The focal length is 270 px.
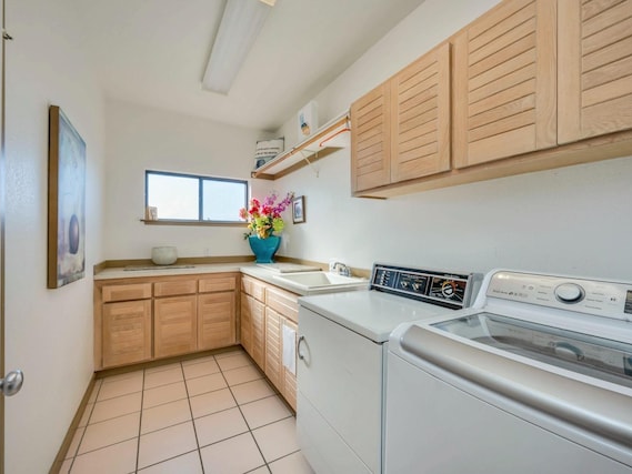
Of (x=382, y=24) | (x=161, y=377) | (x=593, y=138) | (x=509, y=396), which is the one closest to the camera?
(x=509, y=396)

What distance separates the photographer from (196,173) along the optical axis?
3.33 m

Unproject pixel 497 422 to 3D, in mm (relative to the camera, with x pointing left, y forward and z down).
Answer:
(-413, 608, 423)

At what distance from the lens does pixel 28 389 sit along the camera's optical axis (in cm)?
114

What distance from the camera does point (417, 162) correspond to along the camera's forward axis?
1295 mm

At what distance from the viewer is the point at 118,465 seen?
4.86 feet

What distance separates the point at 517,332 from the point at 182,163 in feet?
11.4

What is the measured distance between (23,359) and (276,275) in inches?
57.1

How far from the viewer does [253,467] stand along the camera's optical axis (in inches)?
58.0

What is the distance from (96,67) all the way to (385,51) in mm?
2377

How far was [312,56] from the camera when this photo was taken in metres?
2.15

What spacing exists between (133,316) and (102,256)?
0.78m

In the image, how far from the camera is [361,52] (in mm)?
2108

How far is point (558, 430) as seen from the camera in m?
0.52

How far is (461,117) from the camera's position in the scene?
111 centimetres

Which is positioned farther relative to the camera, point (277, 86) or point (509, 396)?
point (277, 86)

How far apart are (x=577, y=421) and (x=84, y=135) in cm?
290

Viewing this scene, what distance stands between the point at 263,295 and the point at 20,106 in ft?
5.77

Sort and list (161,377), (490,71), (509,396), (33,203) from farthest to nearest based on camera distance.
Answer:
(161,377)
(33,203)
(490,71)
(509,396)

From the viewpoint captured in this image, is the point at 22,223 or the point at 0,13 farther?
the point at 22,223

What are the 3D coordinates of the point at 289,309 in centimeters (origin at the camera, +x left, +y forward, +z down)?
(18, 186, 50)

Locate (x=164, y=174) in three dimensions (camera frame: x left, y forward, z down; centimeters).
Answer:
(181, 323, -74)
